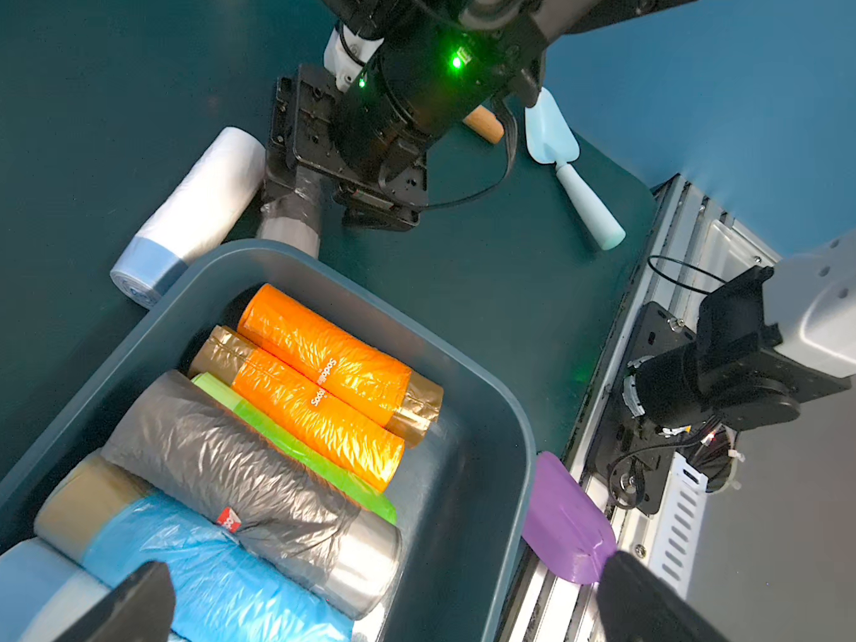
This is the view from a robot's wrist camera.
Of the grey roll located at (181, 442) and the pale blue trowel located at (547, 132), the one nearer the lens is the grey roll.
